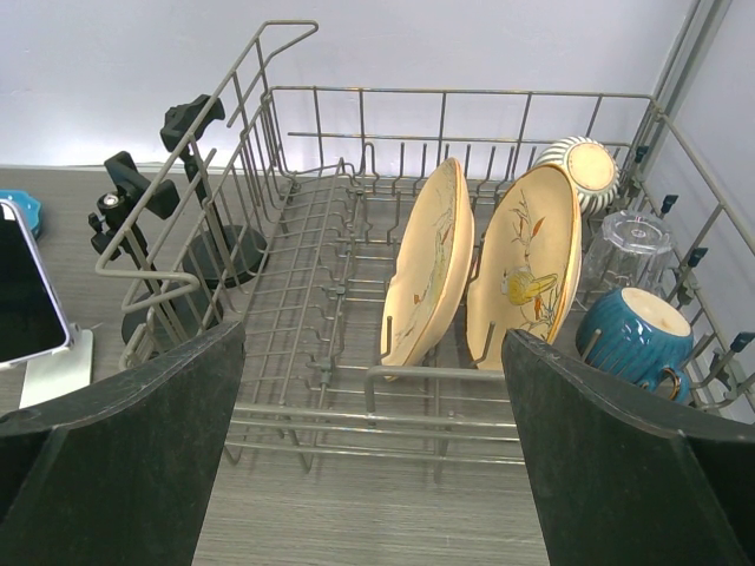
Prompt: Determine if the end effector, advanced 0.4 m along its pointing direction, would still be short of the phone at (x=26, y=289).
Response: no

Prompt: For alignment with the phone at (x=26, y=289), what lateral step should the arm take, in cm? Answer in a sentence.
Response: The horizontal offset in the image from the tool tip to the phone at (x=26, y=289) is 32.8 cm left.

